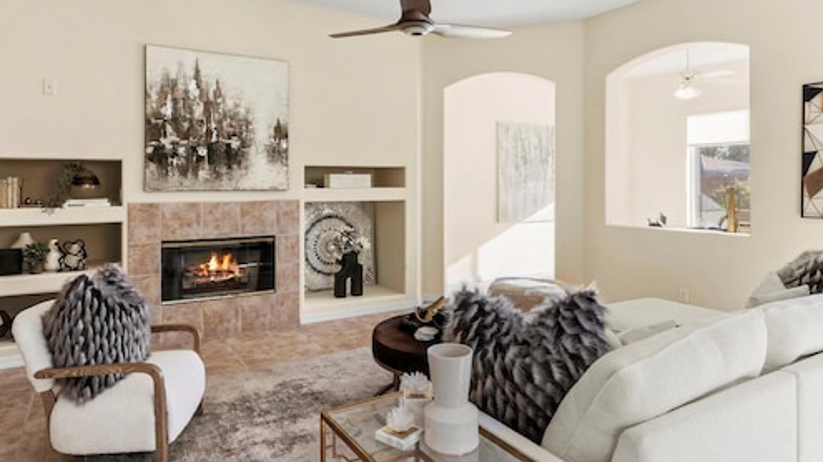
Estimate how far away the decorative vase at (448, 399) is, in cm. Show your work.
Edge pixels: (451, 342), (451, 455)
Physical size ~ 33.3 cm
Size in pixels = 455 - 342 = 113 px
Focal length ~ 520 px
Distance from the camera = focal length * physical size / size in pixels = 520 * 33.3 / 113 = 153.2 cm
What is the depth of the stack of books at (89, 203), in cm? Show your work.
Edge pixels: (63, 203), (111, 202)
Physical size ~ 37.8 cm
Size in pixels = sqrt((111 - 63)**2 + (203 - 202)**2) = 48 px
Distance from the camera = focal length * physical size / size in pixels = 520 * 37.8 / 48 = 409.5 cm
